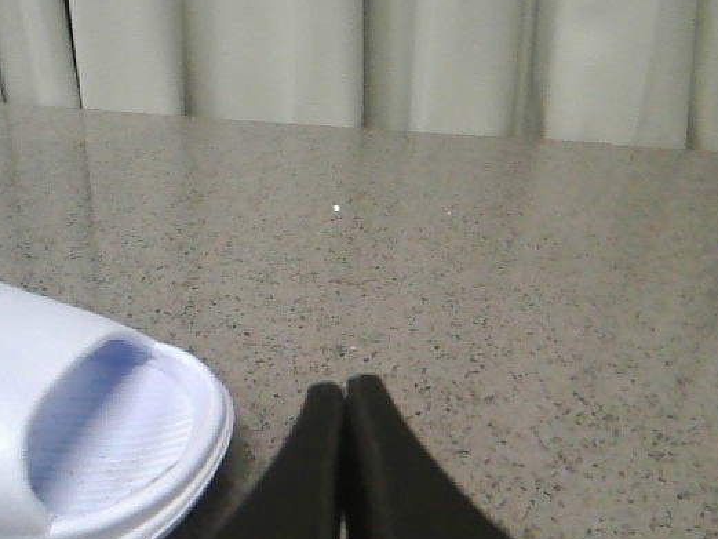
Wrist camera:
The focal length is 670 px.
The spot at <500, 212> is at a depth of 44.7 centimetres.
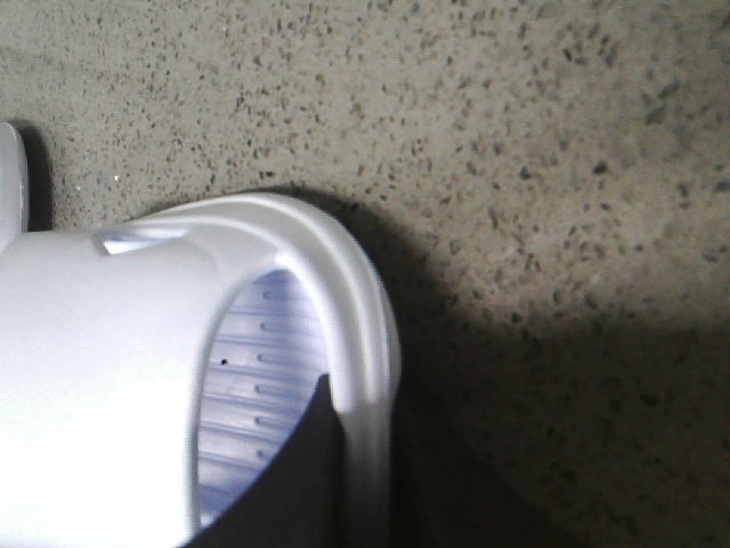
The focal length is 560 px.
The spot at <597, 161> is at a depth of 10.1 centimetres.
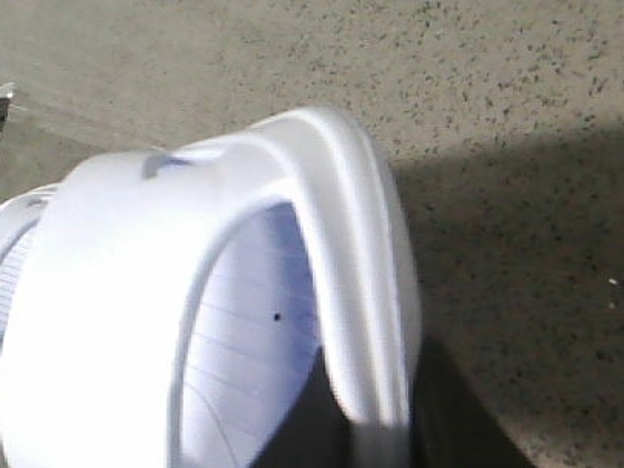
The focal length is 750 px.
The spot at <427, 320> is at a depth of 29.7 centimetres.
